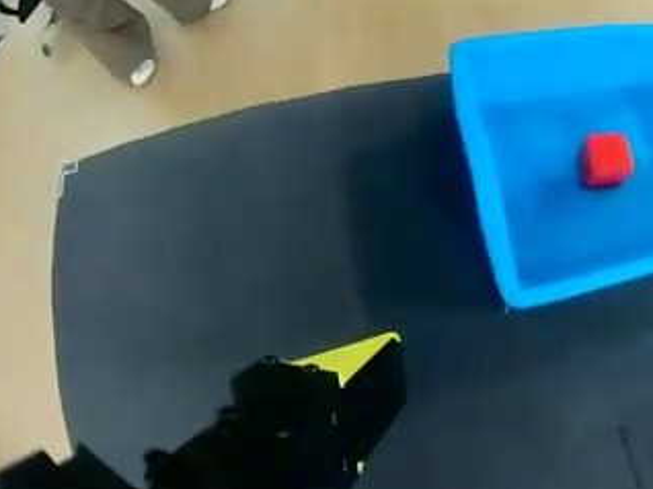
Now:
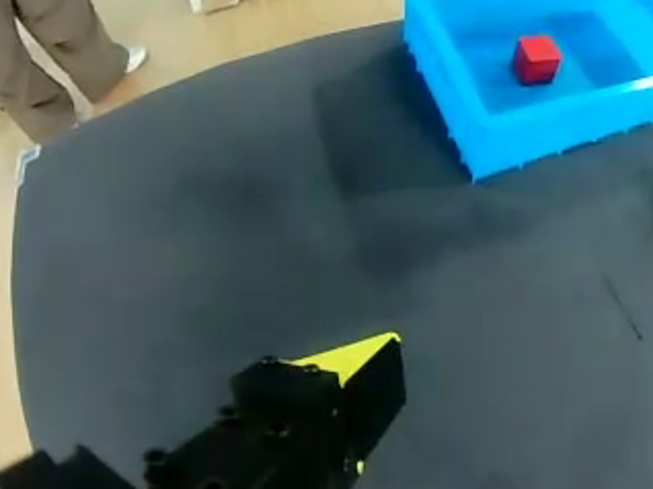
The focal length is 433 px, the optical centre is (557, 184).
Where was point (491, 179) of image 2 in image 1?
[527, 311]
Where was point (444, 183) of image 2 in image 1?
[475, 302]
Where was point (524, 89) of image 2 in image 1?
[586, 194]
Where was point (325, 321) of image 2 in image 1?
hidden
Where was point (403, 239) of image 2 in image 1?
[424, 358]
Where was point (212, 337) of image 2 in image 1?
hidden
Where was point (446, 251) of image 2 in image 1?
[465, 378]
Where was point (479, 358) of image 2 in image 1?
[478, 481]
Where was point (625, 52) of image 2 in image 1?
out of view
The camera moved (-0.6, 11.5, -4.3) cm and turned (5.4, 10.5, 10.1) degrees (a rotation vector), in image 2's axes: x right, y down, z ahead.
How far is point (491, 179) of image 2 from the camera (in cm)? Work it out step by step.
Same point in image 1: (527, 311)
Lens distortion: small
Without the rotation = (527, 311) rotated by (-5.4, -10.5, -10.1) degrees = (472, 371)
Disparity in y = 371 − 179 = 192 px
Pixels from centre = 371 − 184 = 187 px
Depth = (focal length × move down − pixels from centre × move ahead) ÷ disparity = (433 × 11.5 − 187 × (-4.3)) ÷ 192 = (4979.5 − (-804.1)) ÷ 192 = 5783.6 ÷ 192 = 30.1 cm
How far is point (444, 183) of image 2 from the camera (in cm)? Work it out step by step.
Same point in image 1: (475, 302)
Lens distortion: small
Without the rotation = (475, 302) rotated by (-5.4, -10.5, -10.1) degrees = (413, 375)
Disparity in y = 375 − 183 = 192 px
Pixels from centre = 375 − 184 = 191 px
Depth = (focal length × move down − pixels from centre × move ahead) ÷ disparity = (433 × 11.5 − 191 × (-4.3)) ÷ 192 = (4979.5 − (-821.3)) ÷ 192 = 5800.8 ÷ 192 = 30.2 cm
